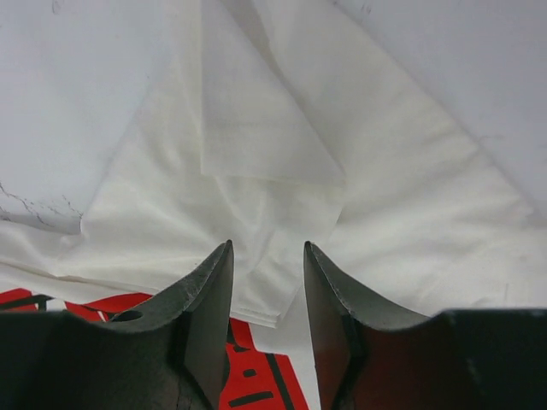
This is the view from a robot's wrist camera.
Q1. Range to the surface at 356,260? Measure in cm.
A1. 19.4 centimeters.

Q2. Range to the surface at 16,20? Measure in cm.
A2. 19.6 centimeters.

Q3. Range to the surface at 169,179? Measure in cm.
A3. 20.6 centimeters.

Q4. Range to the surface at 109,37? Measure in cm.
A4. 18.6 centimeters.

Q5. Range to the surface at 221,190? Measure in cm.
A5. 20.0 centimeters.

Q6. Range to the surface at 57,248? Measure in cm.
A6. 23.8 centimeters.

